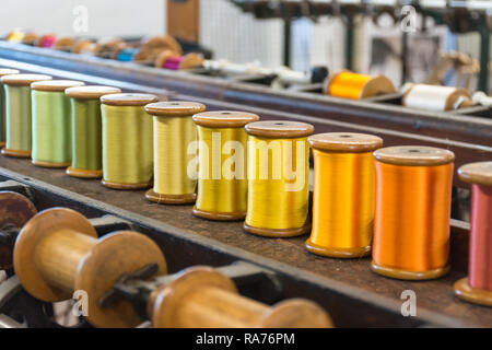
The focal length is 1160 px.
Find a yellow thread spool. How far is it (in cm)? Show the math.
Location: (343, 194)
Edges: (340, 257), (346, 132)
Apparent size = √((346 − 340)² + (257 − 132)²) = 125 px
Physical size ≈ 9.6 cm
Distance from the camera = focal length × physical size / apparent size = 1160 × 9.6 / 125 = 89.1 cm
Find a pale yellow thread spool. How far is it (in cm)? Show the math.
Location: (278, 178)
Edges: (277, 236), (280, 120)
Apparent size = √((280 − 277)² + (236 − 120)²) = 116 px
Physical size ≈ 9.3 cm
Distance from the camera = focal length × physical size / apparent size = 1160 × 9.3 / 116 = 93.0 cm
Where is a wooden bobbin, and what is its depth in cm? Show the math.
Location: (225, 306)
Edges: (151, 295), (330, 319)
Apparent size = √((330 − 151)² + (319 − 295)²) = 181 px
Physical size ≈ 11.6 cm
Distance from the camera = focal length × physical size / apparent size = 1160 × 11.6 / 181 = 74.3 cm
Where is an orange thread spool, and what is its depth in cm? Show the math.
Location: (412, 212)
Edges: (409, 279), (416, 147)
Apparent size = √((416 − 409)² + (279 − 147)²) = 132 px
Physical size ≈ 9.7 cm
Distance from the camera = focal length × physical size / apparent size = 1160 × 9.7 / 132 = 85.2 cm
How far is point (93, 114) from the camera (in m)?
1.11
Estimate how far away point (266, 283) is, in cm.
84.5
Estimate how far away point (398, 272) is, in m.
0.85
